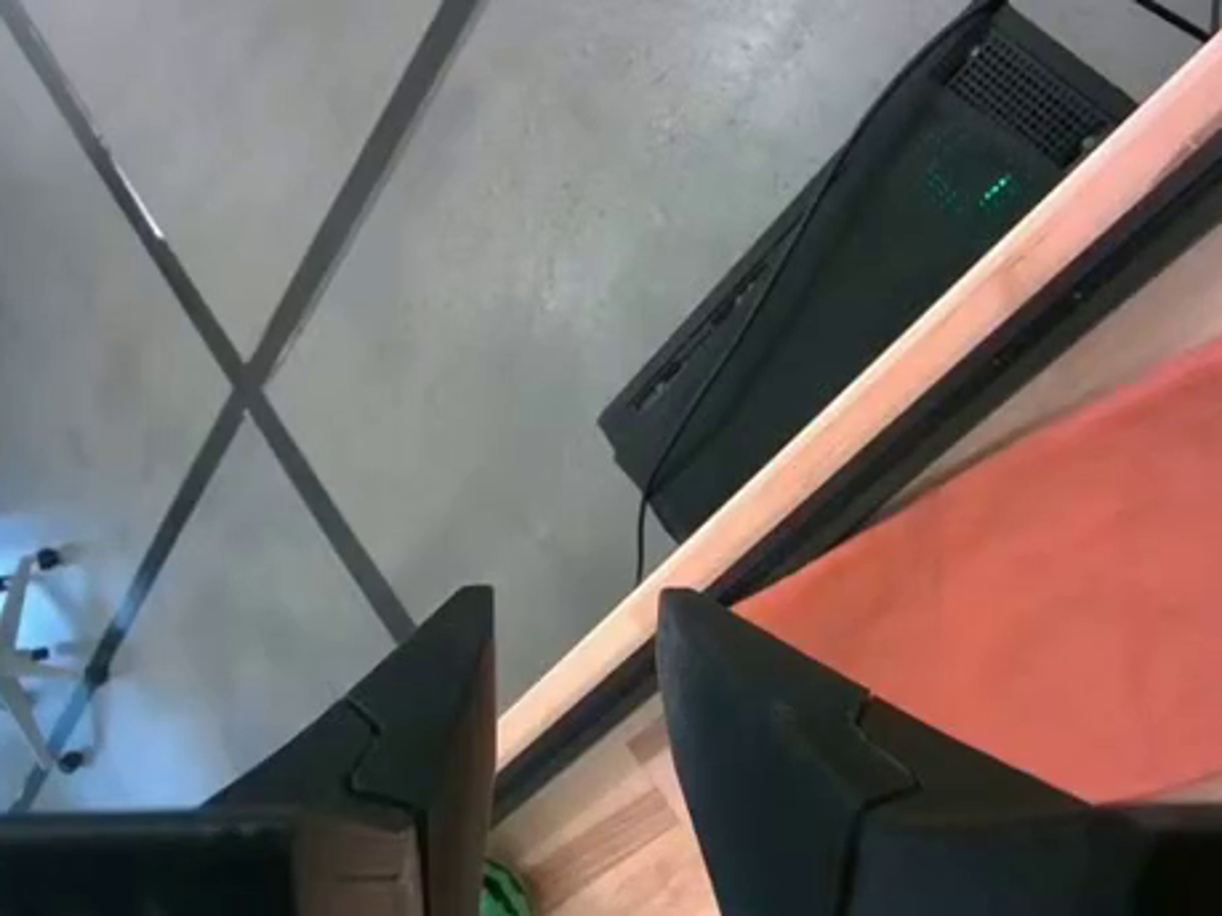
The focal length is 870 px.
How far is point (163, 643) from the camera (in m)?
2.34
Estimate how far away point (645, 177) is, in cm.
133.8
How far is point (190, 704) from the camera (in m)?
2.29
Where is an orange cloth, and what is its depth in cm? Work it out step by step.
Position in the image: (1100, 608)
Edges: (1018, 444), (1193, 779)
Span in the image = √((1193 - 1018)² + (779 - 444)²) = 378 px
Real span ≈ 12.2 cm
Distance = focal length · real span / span in the image = 870 · 12.2 / 378 = 28.1 cm
